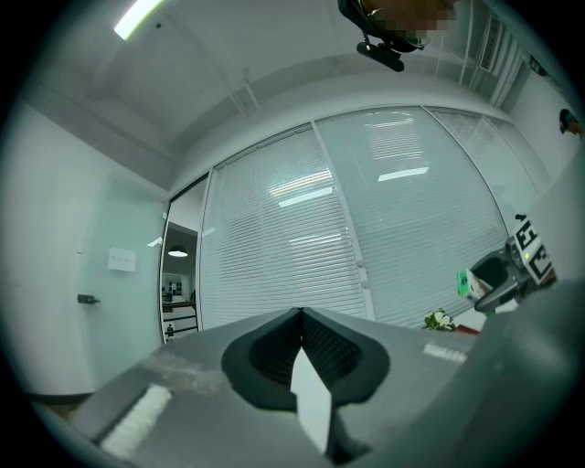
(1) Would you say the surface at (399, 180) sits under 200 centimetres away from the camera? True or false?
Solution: true
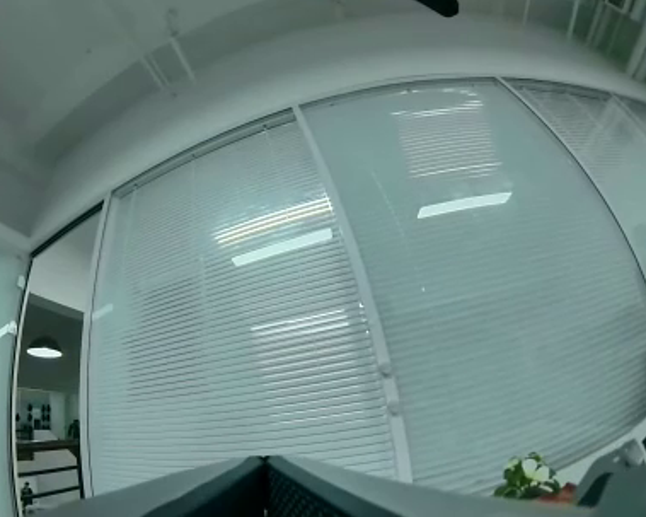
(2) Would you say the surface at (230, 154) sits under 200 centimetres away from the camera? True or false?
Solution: true
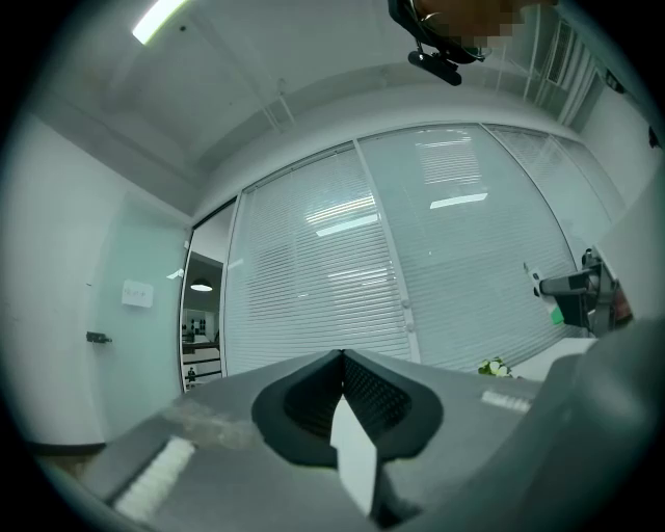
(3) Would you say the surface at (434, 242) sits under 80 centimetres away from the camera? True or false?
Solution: true
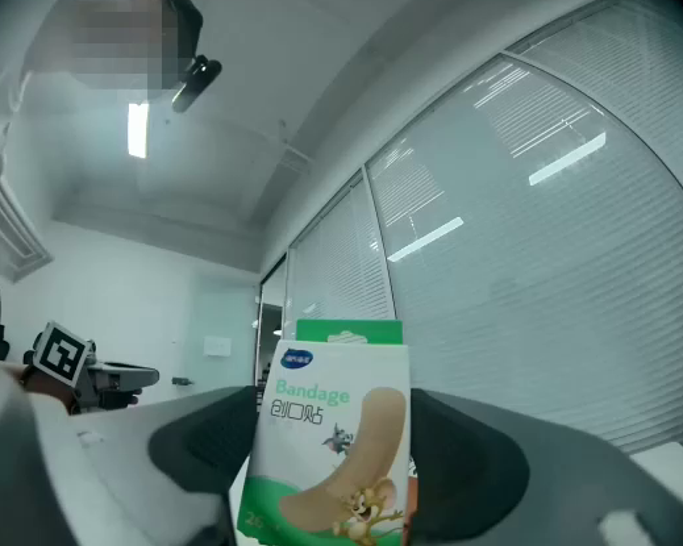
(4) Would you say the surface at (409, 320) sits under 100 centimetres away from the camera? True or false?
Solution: true
